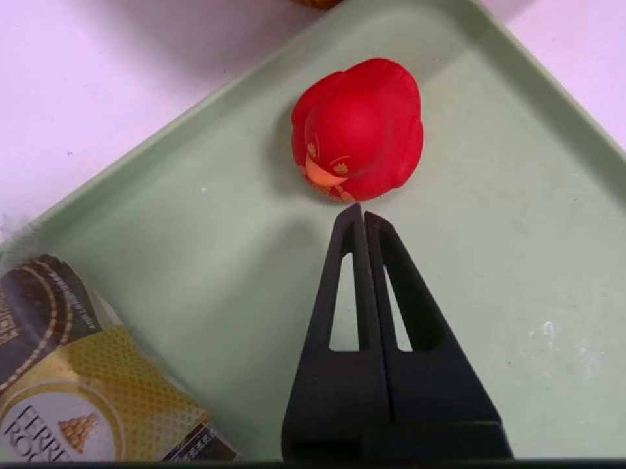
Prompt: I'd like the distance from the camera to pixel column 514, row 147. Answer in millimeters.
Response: It's 160 mm away.

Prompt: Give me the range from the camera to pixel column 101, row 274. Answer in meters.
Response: Around 0.15 m.

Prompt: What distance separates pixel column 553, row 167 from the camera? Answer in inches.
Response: It's 6 in away.

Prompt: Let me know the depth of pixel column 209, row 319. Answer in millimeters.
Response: Estimated at 149 mm.

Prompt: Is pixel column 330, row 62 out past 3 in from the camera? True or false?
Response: true

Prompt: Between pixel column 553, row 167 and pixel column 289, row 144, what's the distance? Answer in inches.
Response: Close to 4 in.

